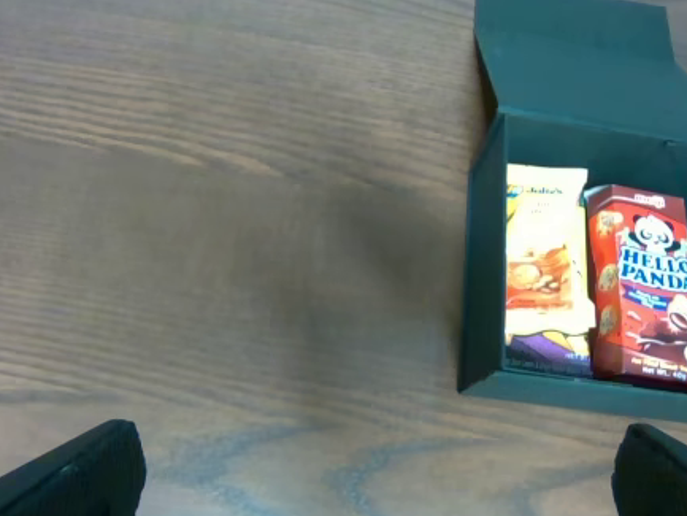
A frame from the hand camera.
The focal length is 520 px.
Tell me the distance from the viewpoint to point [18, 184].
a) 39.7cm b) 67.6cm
a) 39.7cm
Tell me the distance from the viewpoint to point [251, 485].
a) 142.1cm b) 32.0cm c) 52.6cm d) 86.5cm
b) 32.0cm
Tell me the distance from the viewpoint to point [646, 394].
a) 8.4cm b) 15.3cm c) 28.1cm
c) 28.1cm
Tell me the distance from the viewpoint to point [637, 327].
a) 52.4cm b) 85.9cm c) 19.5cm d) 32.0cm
d) 32.0cm
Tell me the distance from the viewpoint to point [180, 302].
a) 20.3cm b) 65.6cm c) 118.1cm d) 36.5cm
d) 36.5cm
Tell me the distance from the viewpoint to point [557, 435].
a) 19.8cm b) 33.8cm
b) 33.8cm
